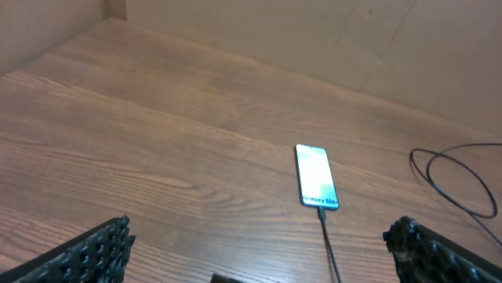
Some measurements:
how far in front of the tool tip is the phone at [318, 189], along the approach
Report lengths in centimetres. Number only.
34.3
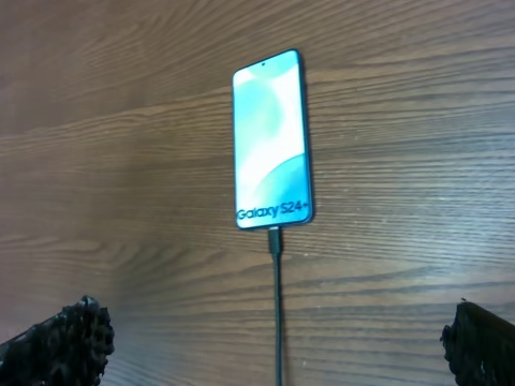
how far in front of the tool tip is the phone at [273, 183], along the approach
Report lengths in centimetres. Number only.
20.6
